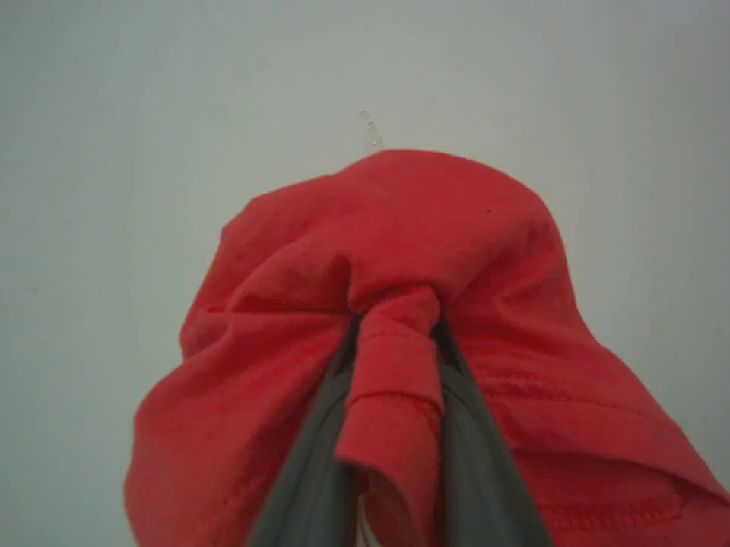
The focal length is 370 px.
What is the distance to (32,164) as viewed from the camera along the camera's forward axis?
1.296 ft

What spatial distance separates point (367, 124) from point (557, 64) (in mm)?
251

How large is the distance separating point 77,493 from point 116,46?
45.5 cm

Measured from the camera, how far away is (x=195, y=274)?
39.8 centimetres

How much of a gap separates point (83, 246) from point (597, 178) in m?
0.567

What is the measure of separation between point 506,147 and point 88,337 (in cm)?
48.3

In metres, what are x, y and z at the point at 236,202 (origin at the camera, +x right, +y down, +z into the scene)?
(-0.128, -0.071, 0.394)

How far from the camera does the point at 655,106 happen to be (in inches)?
17.03

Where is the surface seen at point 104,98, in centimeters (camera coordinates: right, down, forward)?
(-25.7, -17.4, 39.2)

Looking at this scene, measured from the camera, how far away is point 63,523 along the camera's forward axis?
0.413 meters

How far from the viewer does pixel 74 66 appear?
391 millimetres

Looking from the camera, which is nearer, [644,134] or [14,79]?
[14,79]

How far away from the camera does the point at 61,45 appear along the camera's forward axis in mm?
389

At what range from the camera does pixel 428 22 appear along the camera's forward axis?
415 mm

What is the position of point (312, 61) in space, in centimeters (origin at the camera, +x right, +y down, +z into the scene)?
(-5.6, -22.9, 40.9)

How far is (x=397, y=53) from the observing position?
1.362 feet

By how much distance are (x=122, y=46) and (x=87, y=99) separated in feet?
0.207

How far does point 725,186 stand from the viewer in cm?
43.9

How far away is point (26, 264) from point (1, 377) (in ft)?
0.377
